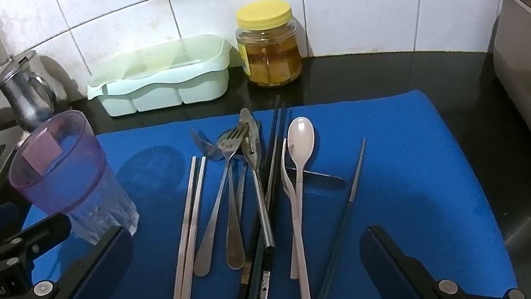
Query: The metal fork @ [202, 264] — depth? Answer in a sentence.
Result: The distance between the lens and the metal fork @ [202, 264] is 23.3 cm.
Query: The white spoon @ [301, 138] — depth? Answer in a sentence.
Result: The distance between the lens and the white spoon @ [301, 138] is 28.5 cm.
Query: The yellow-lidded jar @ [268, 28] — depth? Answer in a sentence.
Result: The distance between the lens and the yellow-lidded jar @ [268, 28] is 33.5 cm.
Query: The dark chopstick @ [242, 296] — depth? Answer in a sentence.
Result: The distance between the lens and the dark chopstick @ [242, 296] is 20.5 cm.
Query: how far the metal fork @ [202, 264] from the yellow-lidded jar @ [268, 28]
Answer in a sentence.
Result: Measured in 3D, the distance from the metal fork @ [202, 264] to the yellow-lidded jar @ [268, 28] is 28.2 cm.
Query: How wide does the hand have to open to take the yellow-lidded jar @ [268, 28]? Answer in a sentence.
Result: Edge to edge, the yellow-lidded jar @ [268, 28] spans 8.0 cm.
